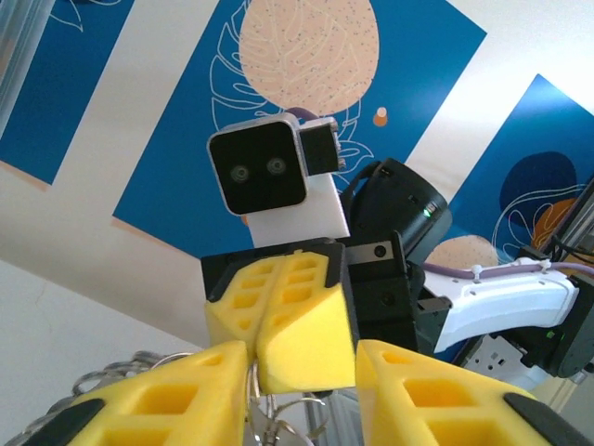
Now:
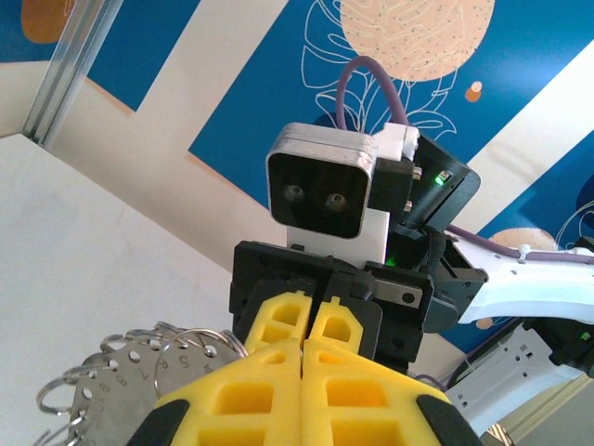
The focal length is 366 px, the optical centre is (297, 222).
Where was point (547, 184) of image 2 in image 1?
[469, 191]
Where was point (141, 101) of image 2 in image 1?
[56, 174]
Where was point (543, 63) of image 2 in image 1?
[435, 84]
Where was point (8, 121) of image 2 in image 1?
out of view
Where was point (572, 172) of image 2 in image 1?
[488, 177]
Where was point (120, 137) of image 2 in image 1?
[37, 214]
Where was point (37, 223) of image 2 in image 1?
out of view
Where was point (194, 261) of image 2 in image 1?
[130, 330]
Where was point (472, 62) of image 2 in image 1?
[372, 91]
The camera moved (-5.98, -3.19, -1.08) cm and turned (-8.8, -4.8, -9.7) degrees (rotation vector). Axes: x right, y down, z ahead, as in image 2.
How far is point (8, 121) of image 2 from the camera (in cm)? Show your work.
Same point in image 1: out of view, so can't triangulate
Depth ~ 58.8 cm
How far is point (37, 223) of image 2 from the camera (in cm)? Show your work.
Same point in image 1: out of view, so can't triangulate
Depth ~ 50.1 cm
